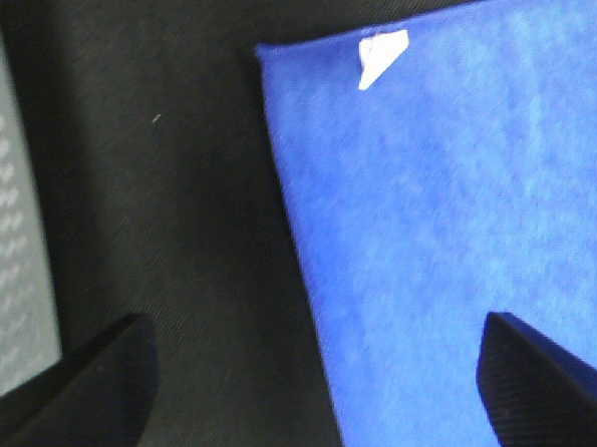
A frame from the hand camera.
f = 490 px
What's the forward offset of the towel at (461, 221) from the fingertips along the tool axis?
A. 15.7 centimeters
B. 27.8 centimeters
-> A
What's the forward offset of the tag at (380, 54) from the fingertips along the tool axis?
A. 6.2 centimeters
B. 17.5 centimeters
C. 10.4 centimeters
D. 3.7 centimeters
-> B
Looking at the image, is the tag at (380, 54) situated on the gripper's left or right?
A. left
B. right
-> B
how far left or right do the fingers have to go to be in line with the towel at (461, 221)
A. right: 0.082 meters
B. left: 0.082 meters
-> A
